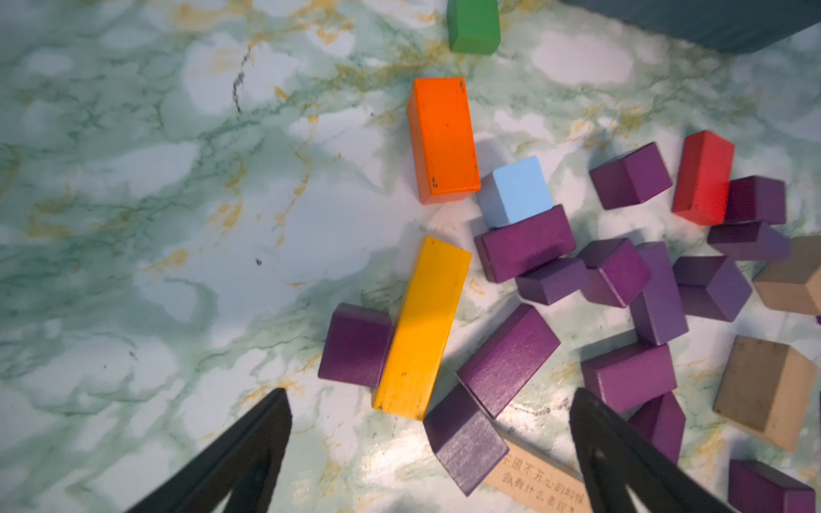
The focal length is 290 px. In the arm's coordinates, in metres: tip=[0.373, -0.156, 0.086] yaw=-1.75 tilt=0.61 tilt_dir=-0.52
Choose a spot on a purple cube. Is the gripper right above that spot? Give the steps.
Purple cube: pixel (355, 344)
Spot straight below the gripper: (398, 352)
Offset right in the image ≈ -0.023 m
Offset up in the image ≈ 0.008 m
Image right, in the arm's axes = (cos(yaw), sin(yaw)) = (cos(-1.75), sin(-1.75)) = (-0.178, -0.984)
Image up, in the arm's axes = (-sin(yaw), cos(yaw)) = (0.984, -0.178)
Move = offset right · image right + offset up · image up = -0.023 · (-0.178, -0.984) + 0.008 · (0.984, -0.178) = (0.012, 0.021) m
Goal = tip + move = (0.373, -0.156) + (0.012, 0.021) = (0.385, -0.135) m
Distance to move = √(0.012² + 0.021²) = 0.024 m
Lined up (within 0.02 m)? 0.024 ≥ 0.02, so no
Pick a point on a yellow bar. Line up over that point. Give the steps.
Yellow bar: pixel (421, 328)
Spot straight below the gripper: (398, 352)
Offset right in the image ≈ 0.013 m
Offset up in the image ≈ 0.012 m
Image right, in the arm's axes = (cos(yaw), sin(yaw)) = (cos(-1.75), sin(-1.75)) = (-0.178, -0.984)
Image up, in the arm's axes = (-sin(yaw), cos(yaw)) = (0.984, -0.178)
Move = offset right · image right + offset up · image up = 0.013 · (-0.178, -0.984) + 0.012 · (0.984, -0.178) = (0.009, -0.015) m
Goal = tip + move = (0.373, -0.156) + (0.009, -0.015) = (0.382, -0.171) m
Distance to move = √(0.009² + (-0.015)²) = 0.017 m
Lined up to begin with (within 0.02 m)? 0.017 < 0.02, so yes
